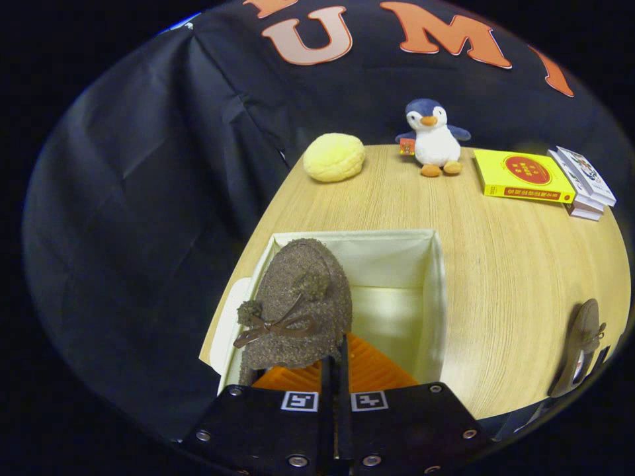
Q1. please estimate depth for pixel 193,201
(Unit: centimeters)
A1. Estimated at 73.3 cm.

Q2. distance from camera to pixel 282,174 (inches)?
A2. Pixel 282,174 sits about 39.6 in away.

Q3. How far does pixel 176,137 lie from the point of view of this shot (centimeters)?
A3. 60.7 cm from the camera.

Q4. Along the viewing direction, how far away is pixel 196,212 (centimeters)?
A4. It's about 75.1 cm away.

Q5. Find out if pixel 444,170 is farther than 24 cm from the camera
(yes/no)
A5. yes

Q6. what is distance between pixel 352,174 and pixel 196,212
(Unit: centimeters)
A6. About 60.6 cm, straight-line.

